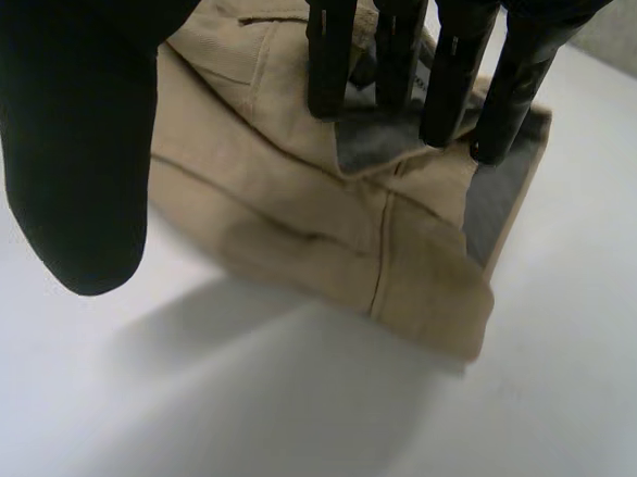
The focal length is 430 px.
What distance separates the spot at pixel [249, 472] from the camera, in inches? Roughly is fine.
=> Roughly 5in.
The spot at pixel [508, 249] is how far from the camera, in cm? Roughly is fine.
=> It's about 21cm away.
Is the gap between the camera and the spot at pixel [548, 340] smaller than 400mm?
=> yes
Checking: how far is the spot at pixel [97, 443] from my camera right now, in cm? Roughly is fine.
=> 13cm, roughly.
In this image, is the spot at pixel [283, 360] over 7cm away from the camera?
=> yes
